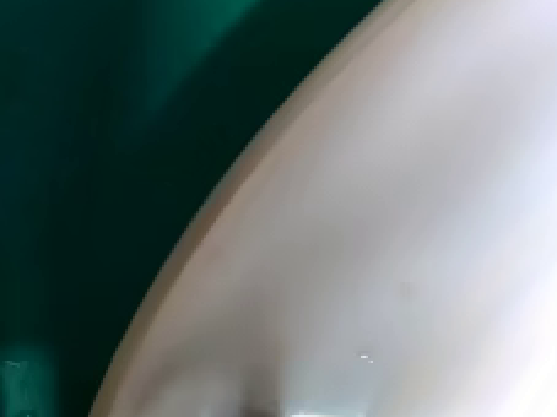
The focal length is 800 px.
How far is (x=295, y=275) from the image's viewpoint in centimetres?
9.2

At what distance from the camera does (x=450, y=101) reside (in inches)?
3.51

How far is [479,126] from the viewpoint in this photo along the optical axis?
9.1 cm

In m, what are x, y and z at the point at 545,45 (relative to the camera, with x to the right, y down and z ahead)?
(0.027, -0.017, 0.090)

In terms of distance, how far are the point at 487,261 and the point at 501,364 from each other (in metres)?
0.015

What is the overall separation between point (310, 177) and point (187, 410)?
0.031 m

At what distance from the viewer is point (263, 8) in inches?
3.27

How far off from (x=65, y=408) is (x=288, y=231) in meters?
0.035

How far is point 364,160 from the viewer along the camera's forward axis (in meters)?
0.089

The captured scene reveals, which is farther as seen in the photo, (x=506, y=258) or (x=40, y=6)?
(x=506, y=258)

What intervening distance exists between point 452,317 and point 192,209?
34mm

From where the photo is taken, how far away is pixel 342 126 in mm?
86

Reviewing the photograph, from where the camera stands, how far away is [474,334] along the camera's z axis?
0.333 feet

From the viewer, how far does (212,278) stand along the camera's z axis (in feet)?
0.291

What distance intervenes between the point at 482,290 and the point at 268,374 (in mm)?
27

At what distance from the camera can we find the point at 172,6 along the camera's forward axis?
8.1cm

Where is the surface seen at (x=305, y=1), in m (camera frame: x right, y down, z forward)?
(0.003, -0.021, 0.084)

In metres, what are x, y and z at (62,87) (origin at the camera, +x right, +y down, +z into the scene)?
(-0.023, -0.013, 0.082)

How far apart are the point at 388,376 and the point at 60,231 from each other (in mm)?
43
